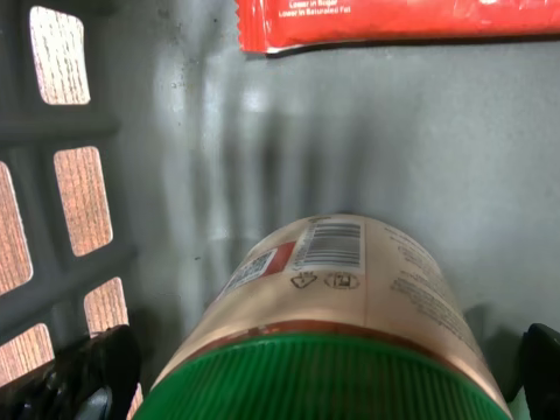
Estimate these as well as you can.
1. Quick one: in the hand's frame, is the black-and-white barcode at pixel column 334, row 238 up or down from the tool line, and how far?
You'd move 2.6 cm up.
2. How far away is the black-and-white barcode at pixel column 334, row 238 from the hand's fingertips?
It measures 2.8 cm.
